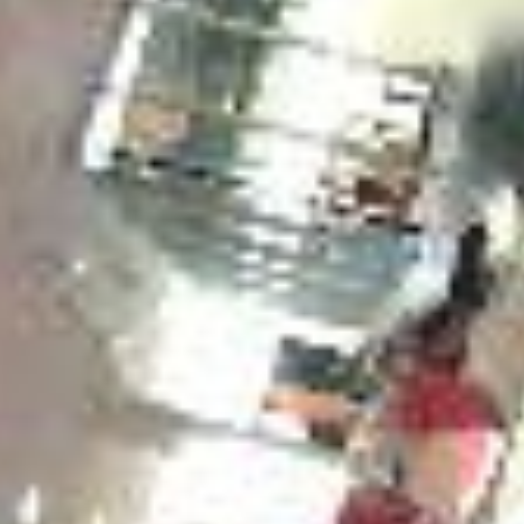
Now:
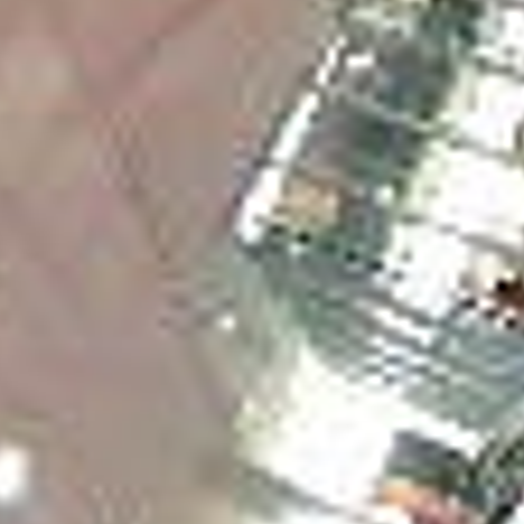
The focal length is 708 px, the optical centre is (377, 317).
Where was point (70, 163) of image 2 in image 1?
out of view
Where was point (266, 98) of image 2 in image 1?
[94, 25]
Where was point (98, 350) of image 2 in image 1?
out of view
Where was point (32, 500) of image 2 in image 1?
out of view
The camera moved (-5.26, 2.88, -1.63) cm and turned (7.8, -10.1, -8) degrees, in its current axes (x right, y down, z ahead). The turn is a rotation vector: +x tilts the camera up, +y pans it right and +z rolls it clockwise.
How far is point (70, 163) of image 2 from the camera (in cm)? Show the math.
Same point in image 1: out of view, so can't triangulate
Depth by eye ≈ 296.0 cm
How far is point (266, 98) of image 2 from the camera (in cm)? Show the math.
Same point in image 1: (94, 25)
Lens distortion: too large to triangulate
Depth by eye ≈ 422.8 cm
